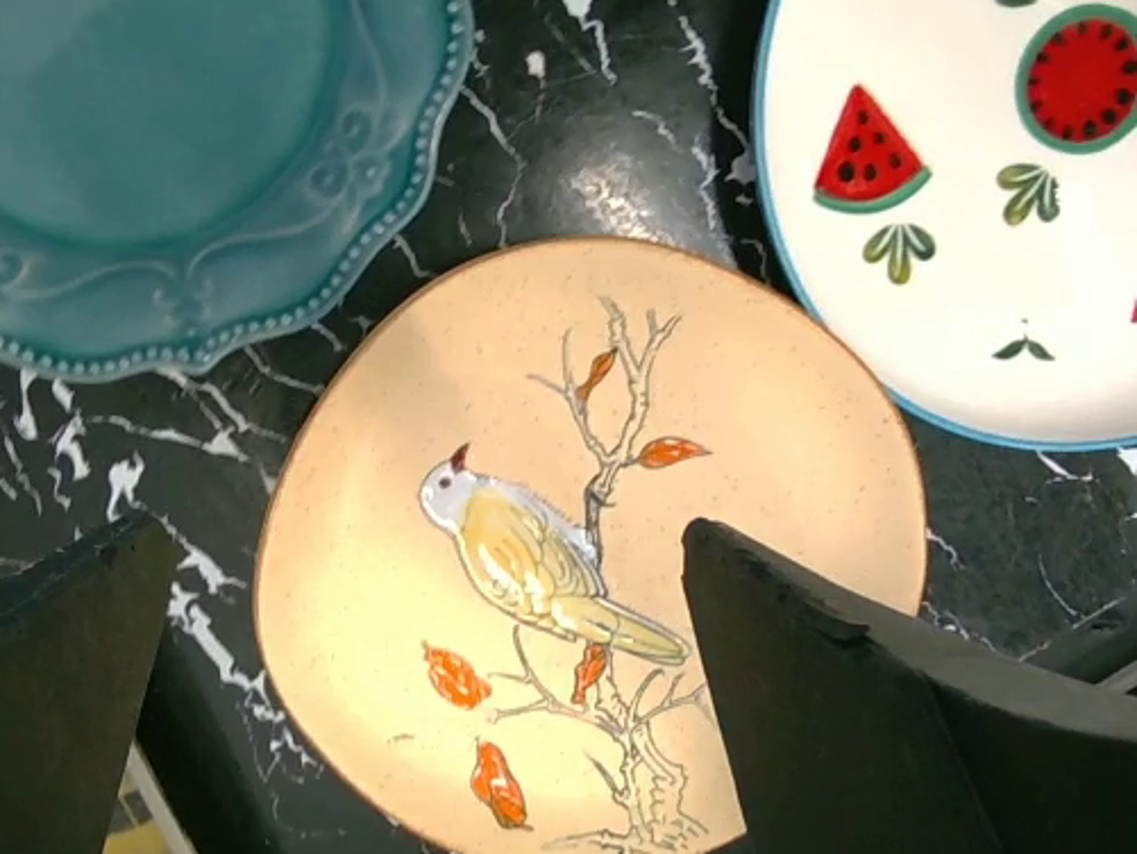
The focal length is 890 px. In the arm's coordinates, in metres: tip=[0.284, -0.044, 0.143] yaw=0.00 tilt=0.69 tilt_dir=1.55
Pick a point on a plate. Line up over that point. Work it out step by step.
Plate: at (475, 637)
Spot straight below the gripper: (426, 421)
Gap right in the picture: about 0.016 m
Gap up in the picture: about -0.072 m
Picture right, in the arm's axes = (cos(yaw), sin(yaw)) = (cos(0.00), sin(0.00)) = (1.000, 0.000)
Picture up, in the arm's axes = (-sin(yaw), cos(yaw)) = (0.000, 1.000)
Move = gap right * picture right + gap up * picture up = 0.016 * (1.000, 0.000) + (-0.072) * (0.000, 1.000) = (0.016, -0.072) m
Target = tip + move = (0.284, -0.044) + (0.016, -0.072) = (0.300, -0.116) m
Length of the move = sqrt(0.016^2 + (-0.072)^2) = 0.074 m
Lined up before the move (within 0.02 m)? 0.074 >= 0.02, so no
